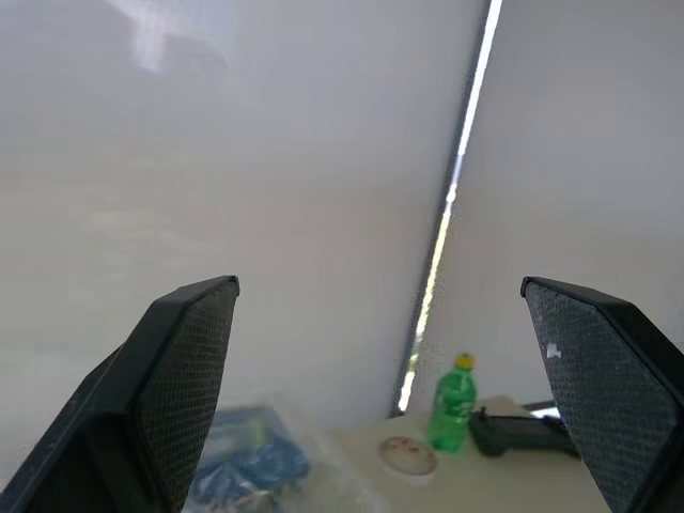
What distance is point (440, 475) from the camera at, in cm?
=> It's roughly 64.5 centimeters from the lens.
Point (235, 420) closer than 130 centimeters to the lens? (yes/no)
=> yes
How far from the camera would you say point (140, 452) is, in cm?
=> It's roughly 6.1 centimeters from the lens.
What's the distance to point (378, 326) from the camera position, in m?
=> I'd estimate 0.868 meters.
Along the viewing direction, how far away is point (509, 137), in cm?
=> Somewhere near 88.2 centimeters.
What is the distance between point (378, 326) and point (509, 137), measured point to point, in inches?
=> Around 19.0 inches.
